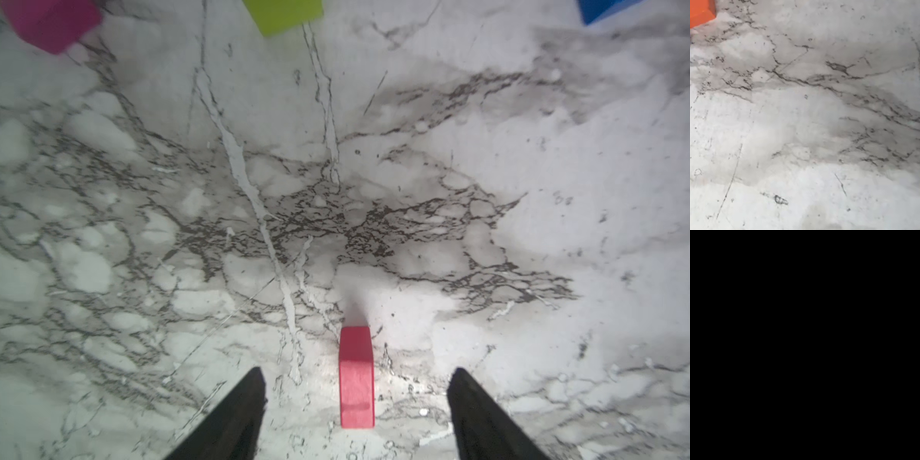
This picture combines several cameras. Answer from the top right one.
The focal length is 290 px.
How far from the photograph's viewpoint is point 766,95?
0.222 m

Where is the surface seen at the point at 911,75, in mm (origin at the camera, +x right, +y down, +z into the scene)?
(58, -23, 213)

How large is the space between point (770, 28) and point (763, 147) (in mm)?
87

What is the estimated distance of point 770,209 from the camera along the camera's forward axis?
0.205 metres

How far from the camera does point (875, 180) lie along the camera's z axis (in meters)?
0.202

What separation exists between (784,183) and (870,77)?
0.276ft

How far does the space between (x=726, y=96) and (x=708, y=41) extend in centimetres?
5.2

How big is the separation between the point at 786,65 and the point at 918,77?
0.253ft

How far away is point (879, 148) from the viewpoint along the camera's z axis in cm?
20.6

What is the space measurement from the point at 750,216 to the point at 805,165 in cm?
4.9

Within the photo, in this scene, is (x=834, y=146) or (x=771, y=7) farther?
(x=771, y=7)

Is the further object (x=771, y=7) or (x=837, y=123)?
(x=771, y=7)

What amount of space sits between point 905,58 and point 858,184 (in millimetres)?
78

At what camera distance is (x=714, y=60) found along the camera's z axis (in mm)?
236

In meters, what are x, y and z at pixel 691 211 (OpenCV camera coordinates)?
(-0.083, 0.070, 0.210)

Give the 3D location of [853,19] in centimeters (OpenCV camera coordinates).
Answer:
(2.9, -6.1, 22.5)

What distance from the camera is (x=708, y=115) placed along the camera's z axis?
0.740ft

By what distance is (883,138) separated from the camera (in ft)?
0.679

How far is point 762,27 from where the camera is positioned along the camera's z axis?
0.235 meters

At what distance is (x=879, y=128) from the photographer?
8.20 inches
